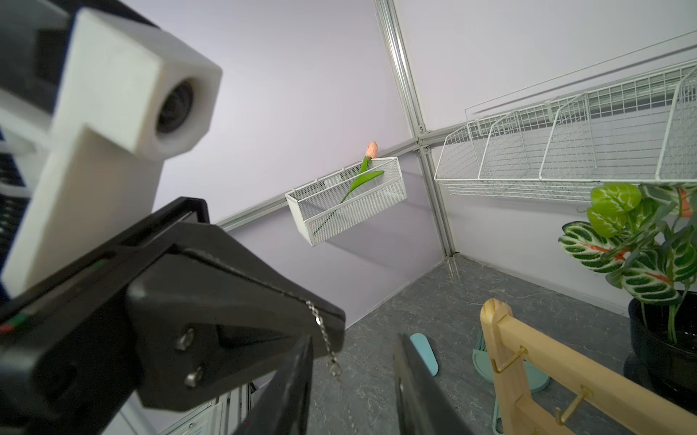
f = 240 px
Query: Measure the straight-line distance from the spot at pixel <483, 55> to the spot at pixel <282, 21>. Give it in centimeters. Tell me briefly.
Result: It's about 47.7 cm.
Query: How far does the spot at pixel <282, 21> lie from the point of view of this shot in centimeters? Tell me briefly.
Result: The spot at pixel <282, 21> sits about 60.0 cm away.
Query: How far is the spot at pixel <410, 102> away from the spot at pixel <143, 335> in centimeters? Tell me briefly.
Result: Somewhere around 79.2 cm.
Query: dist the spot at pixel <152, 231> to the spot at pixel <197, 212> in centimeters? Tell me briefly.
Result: Approximately 2.5 cm.
